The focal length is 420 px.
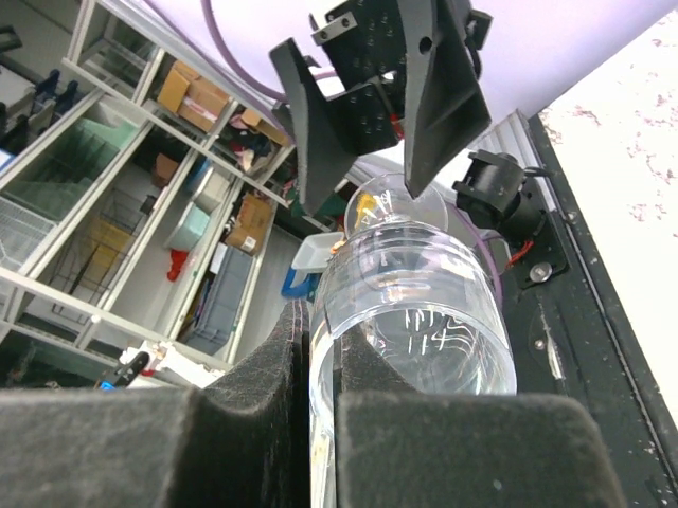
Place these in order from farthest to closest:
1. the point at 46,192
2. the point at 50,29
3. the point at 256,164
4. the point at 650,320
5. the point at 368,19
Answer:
the point at 50,29 → the point at 256,164 → the point at 46,192 → the point at 650,320 → the point at 368,19

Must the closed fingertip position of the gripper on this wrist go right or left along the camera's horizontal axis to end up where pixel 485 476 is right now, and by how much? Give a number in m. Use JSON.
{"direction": "right", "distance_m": 0.016}

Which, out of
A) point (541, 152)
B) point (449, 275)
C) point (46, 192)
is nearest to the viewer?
point (449, 275)

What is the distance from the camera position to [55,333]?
6.869 ft

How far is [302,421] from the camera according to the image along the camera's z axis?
100mm

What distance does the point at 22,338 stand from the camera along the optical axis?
2.183 metres

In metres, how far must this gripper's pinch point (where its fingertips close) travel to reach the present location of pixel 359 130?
0.196

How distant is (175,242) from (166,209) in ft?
1.105

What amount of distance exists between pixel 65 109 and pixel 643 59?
278.6cm

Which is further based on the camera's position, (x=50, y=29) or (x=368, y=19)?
(x=50, y=29)

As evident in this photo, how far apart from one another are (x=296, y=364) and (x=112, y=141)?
2.766 metres

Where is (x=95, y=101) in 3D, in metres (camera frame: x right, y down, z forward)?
(-1.444, -0.915, 2.405)

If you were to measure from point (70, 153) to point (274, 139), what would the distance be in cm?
111.5

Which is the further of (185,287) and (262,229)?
(262,229)

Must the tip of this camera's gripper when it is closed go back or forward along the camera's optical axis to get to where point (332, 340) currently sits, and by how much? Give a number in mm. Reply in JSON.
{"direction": "back", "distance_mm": 39}

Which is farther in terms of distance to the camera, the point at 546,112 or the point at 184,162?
the point at 184,162

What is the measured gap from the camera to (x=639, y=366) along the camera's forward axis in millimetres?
409

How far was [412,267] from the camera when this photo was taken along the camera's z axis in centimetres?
12.1

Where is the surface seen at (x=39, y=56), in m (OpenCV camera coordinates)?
(-1.959, -1.298, 2.655)

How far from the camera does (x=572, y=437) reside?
0.031 meters

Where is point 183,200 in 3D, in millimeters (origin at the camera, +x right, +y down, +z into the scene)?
(-1028, -366, 2685)

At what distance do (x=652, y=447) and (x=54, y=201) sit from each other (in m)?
2.455

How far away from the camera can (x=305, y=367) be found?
108mm

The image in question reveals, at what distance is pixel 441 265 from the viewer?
12.4 centimetres

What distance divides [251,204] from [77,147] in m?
1.015

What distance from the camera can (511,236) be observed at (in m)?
0.595

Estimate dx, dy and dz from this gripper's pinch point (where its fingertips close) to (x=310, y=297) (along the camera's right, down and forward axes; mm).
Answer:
(-223, 280, 2896)
